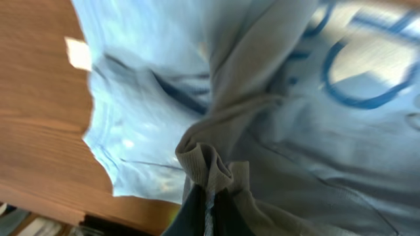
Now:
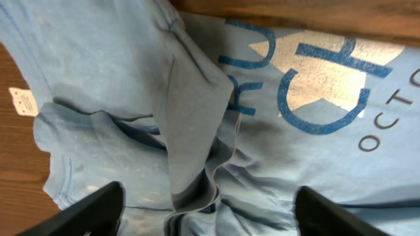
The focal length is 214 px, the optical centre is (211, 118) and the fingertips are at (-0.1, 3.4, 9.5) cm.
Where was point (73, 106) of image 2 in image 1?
[122, 63]
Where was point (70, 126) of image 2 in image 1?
[119, 80]
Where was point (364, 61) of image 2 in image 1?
[418, 35]
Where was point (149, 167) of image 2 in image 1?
[183, 126]
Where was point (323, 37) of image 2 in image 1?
[382, 7]
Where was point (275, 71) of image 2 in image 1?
[324, 41]
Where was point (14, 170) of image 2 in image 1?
[59, 120]
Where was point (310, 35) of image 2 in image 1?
[369, 5]
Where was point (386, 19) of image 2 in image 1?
out of view
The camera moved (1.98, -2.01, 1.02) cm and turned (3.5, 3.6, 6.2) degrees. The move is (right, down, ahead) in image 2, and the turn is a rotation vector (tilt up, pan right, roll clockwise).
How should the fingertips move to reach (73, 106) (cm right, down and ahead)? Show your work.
Same point in image 1: (122, 63)
Lens distortion: small
Corrected for the turn = (122, 63) rotated by (-3.5, -3.6, -6.2) degrees = (102, 86)
Disparity in x = 102 − 73 = 29 px
Pixels from centre = 102 − 211 = -109 px
Depth = (focal length × move right − pixels from centre × move ahead) ÷ disparity = (214 × 1.98 − (-109) × 1.02) ÷ 29 = (423.72 − (-111.18)) ÷ 29 = 534.9 ÷ 29 = 18.4 cm
Right of the camera = (x − centre x) × depth ÷ focal length = (73 − 211) × 18.4 ÷ 214 = -11.9 cm
Down from the camera = (y − centre y) × depth ÷ focal length = (106 − 118) × 18.4 ÷ 214 = -1.0 cm
Offset = (right, down, depth) − fingertips = (-11.9, -1.0, 18.4) − (-0.1, 3.4, 9.5) = (-11.8, -4.4, 8.9) cm
Between the fingers? no
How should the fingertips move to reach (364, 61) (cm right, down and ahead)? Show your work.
Same point in image 1: (418, 35)
Lens distortion: small
Corrected for the turn = (418, 35) rotated by (-3.5, -3.6, -6.2) degrees = (381, 34)
Disparity in y = 34 − 61 = -27 px
Pixels from centre = 34 − 118 = -84 px
Depth = (focal length × move down − pixels from centre × move ahead) ÷ disparity = (214 × (-2.01) − (-84) × 1.02) ÷ (-27) = (-430.14 − (-85.68)) ÷ (-27) = -344.46 ÷ (-27) = 12.8 cm
Right of the camera = (x − centre x) × depth ÷ focal length = (364 − 211) × 12.8 ÷ 214 = 9.2 cm
Down from the camera = (y − centre y) × depth ÷ focal length = (61 − 118) × 12.8 ÷ 214 = -3.4 cm
Offset = (right, down, depth) − fingertips = (9.2, -3.4, 12.8) − (-0.1, 3.4, 9.5) = (9.3, -6.8, 3.3) cm
Between the fingers? no
